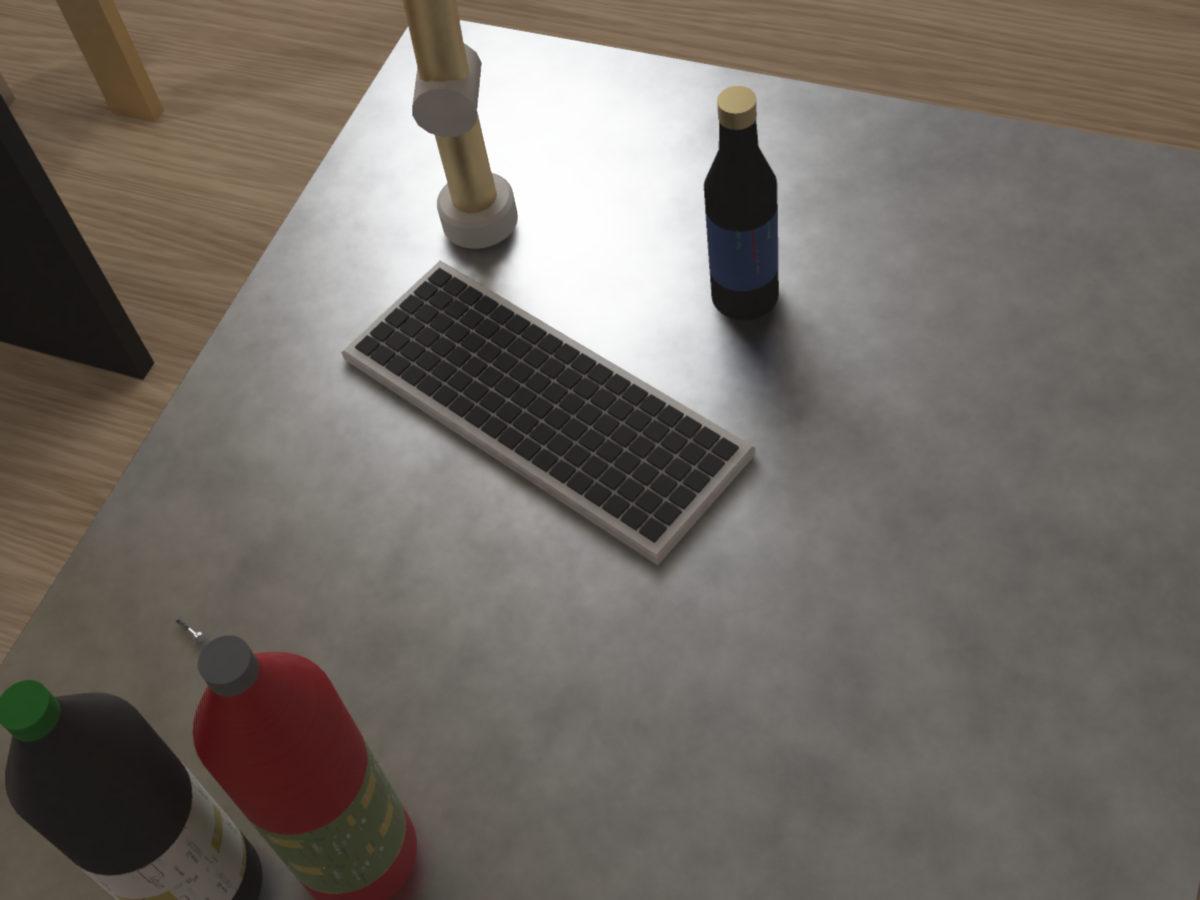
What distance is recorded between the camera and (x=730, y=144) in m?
1.181

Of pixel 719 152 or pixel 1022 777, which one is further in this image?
pixel 719 152

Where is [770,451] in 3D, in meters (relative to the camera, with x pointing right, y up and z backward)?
(0.141, -0.001, -1.255)

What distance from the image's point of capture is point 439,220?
4.727ft

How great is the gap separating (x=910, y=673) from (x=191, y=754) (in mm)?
546

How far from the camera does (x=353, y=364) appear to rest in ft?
4.425

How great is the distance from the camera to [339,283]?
1409 mm

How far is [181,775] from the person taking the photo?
37.62 inches

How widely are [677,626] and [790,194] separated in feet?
1.504

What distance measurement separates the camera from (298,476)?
129.1 centimetres

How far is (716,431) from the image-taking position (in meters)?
1.254

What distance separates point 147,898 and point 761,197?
689 mm

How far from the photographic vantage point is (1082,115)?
99.31 inches

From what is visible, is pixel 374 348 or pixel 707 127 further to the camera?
pixel 707 127

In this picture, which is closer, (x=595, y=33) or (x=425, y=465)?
(x=425, y=465)

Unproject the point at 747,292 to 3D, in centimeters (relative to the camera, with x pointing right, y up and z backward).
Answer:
(12.6, 13.5, -130.3)

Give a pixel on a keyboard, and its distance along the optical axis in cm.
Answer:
[551, 409], 128.4 cm

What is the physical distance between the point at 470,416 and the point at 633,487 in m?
0.159
